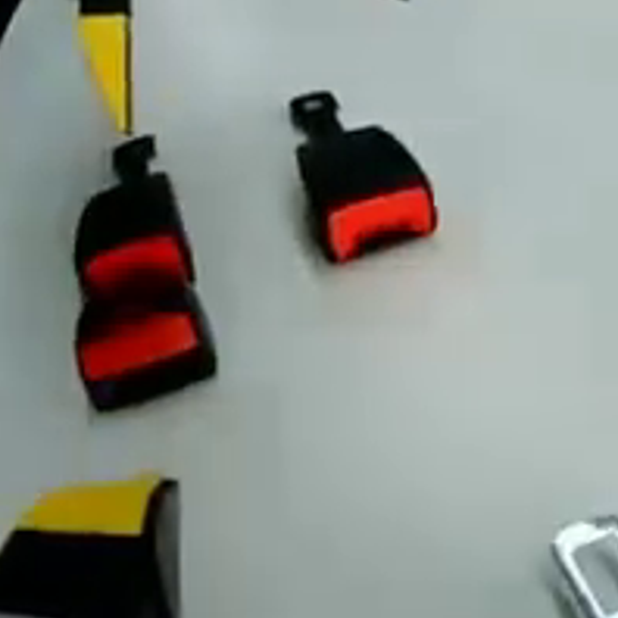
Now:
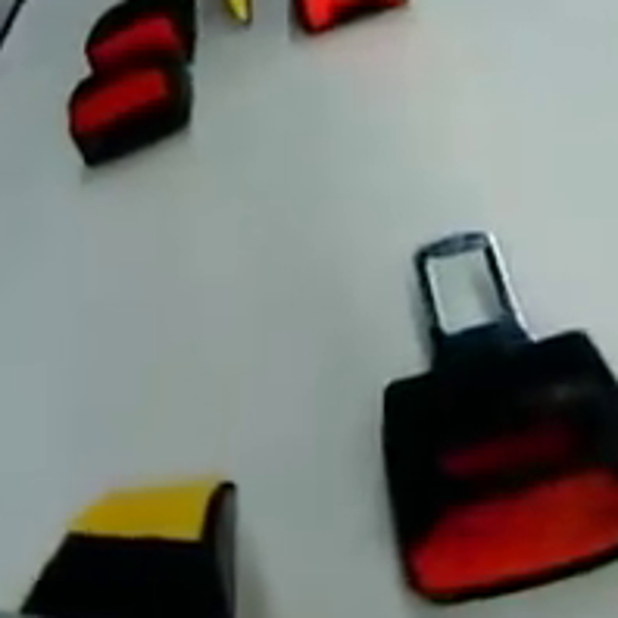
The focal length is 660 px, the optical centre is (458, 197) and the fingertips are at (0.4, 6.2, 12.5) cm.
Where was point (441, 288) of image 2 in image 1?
[584, 574]
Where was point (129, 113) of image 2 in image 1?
[155, 363]
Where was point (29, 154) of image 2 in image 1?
[6, 368]
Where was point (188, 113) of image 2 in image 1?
[214, 358]
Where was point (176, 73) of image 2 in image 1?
[190, 305]
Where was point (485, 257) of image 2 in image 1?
out of view
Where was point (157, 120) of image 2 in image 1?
[184, 369]
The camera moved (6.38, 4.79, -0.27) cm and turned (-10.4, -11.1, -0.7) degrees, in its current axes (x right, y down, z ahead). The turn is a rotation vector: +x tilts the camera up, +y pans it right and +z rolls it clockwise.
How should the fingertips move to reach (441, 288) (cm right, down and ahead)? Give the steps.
Match in image 1: (584, 574)
Lens distortion: large, but it has little effect on this depth
With the camera's turn undone = (584, 574) rotated by (10.4, 11.1, 0.7) degrees = (703, 446)
Shift in x = 703 - 441 = 262 px
Pixels from centre = 703 - 458 = 245 px
Depth = (focal length × move right - pixels from centre × move ahead) / shift = (660 × 6.38 - 245 × (-0.27)) / 262 = (4210.8 - (-66.15)) / 262 = 4276.95 / 262 = 16.3 cm
Right of the camera = (x - centre x) × depth / focal length = (441 - 458) × 16.3 / 660 = -0.4 cm
Down from the camera = (y - centre y) × depth / focal length = (288 - 197) × 16.3 / 660 = 2.2 cm
Offset = (right, down, depth) - fingertips = (-0.4, 2.2, 16.3) - (0.4, 6.2, 12.5) = (-0.8, -4.0, 3.8) cm
Is that point where the fingertips would close? no
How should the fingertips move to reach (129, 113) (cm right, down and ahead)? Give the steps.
Match in image 1: (155, 363)
Lens distortion: large, but it has little effect on this depth
With the camera's turn undone = (155, 363) rotated by (10.4, 11.1, 0.7) degrees = (304, 230)
Shift in x = 304 - 129 = 175 px
Pixels from centre = 304 - 458 = -154 px
Depth = (focal length × move right - pixels from centre × move ahead) / shift = (660 × 6.38 - (-154) × (-0.27)) / 175 = (4210.8 - 41.58) / 175 = 4169.22 / 175 = 23.8 cm
Right of the camera ≈ -13.1 cm
Down from the camera ≈ -3.3 cm
Offset = (right, down, depth) - fingertips = (-13.1, -3.3, 23.8) - (0.4, 6.2, 12.5) = (-13.5, -9.5, 11.3) cm
Is that point where the fingertips would close? no
